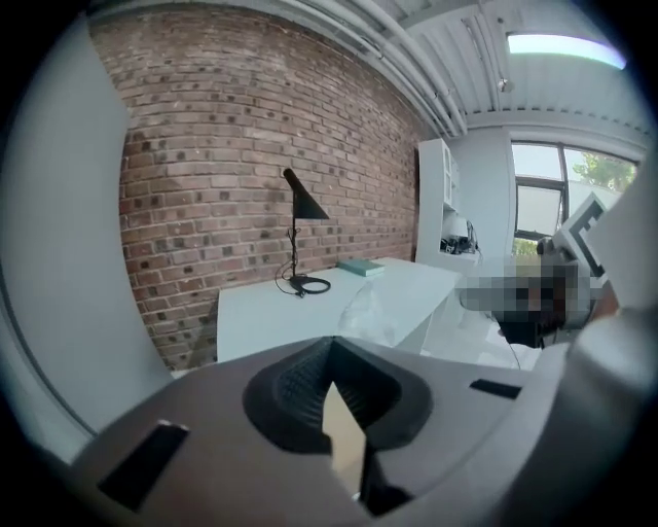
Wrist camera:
range to point x=405, y=214: 53.7 in
point x=435, y=343 distance from viewpoint: 46.0 in
depth order point x=256, y=331 vs point x=196, y=170 - farther: Point x=196, y=170
point x=197, y=246 distance from viewpoint: 19.9 in
point x=303, y=329 range from camera: 15.2 in
measured depth of point x=250, y=318: 16.4 in
measured distance point x=196, y=170 to point x=256, y=331: 24.8 in
